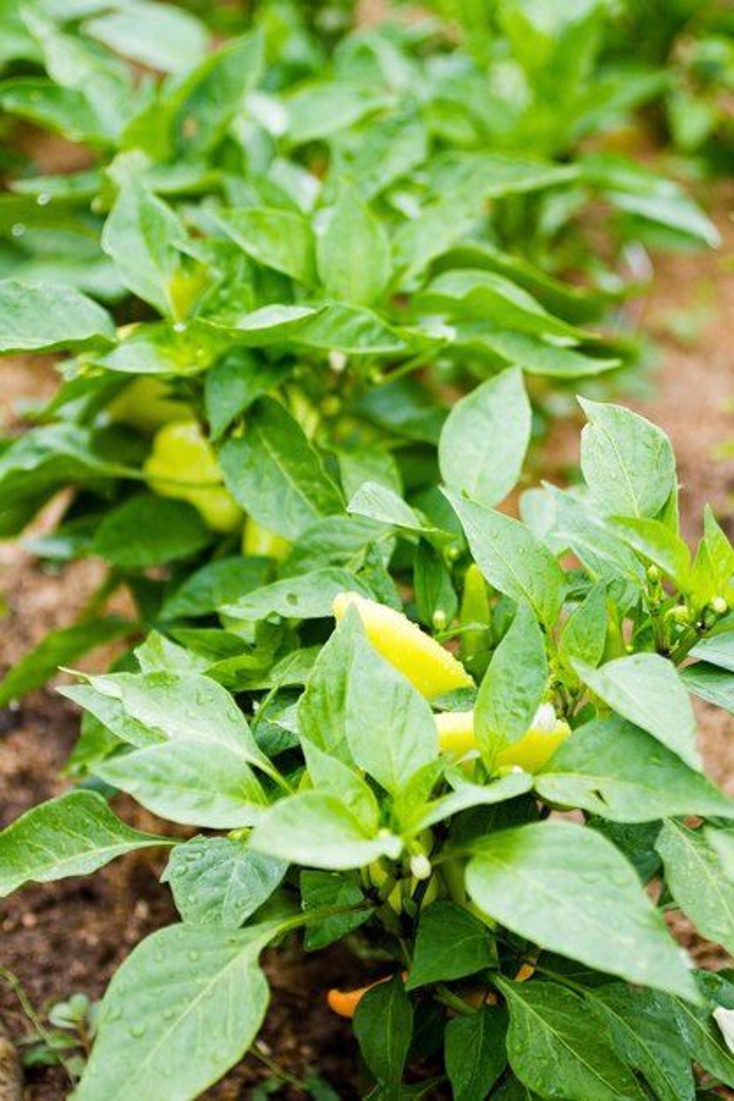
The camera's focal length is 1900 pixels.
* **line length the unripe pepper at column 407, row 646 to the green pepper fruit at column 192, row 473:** 301 millimeters
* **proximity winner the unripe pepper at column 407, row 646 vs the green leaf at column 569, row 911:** the green leaf
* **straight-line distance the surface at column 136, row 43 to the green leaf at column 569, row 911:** 981 millimeters
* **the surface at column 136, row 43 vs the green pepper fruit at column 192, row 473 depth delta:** 369 millimeters
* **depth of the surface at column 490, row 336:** 1131 millimeters
